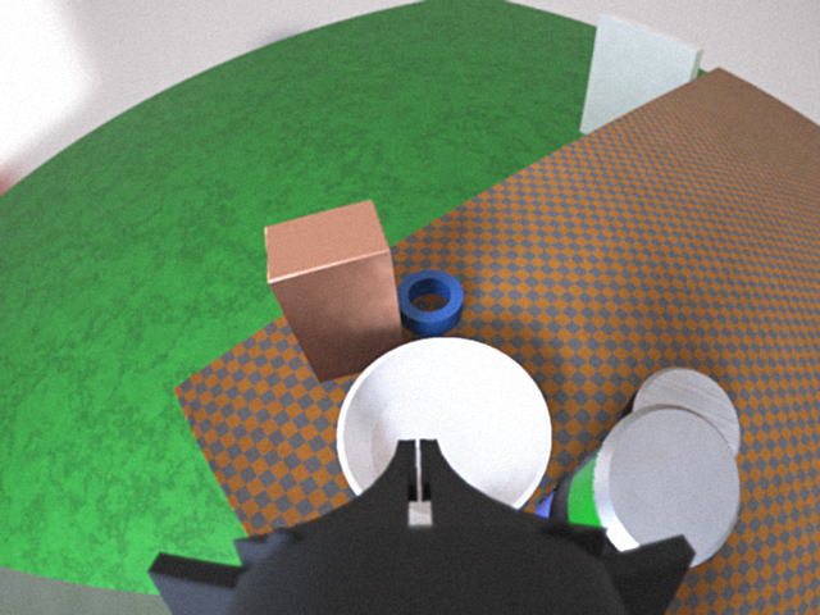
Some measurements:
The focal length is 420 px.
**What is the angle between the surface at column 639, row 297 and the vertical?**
Approx. 90°.

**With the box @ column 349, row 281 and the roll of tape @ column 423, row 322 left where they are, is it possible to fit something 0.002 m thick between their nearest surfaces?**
Yep.

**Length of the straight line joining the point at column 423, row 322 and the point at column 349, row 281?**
Approx. 0.090 m.

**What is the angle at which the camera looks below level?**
Approx. 53°.

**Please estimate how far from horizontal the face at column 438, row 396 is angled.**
Approx. 0°.

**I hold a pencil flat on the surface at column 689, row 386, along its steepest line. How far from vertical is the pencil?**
Approx. 90°.

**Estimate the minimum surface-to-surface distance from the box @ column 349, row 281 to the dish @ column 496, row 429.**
Approx. 0.011 m.

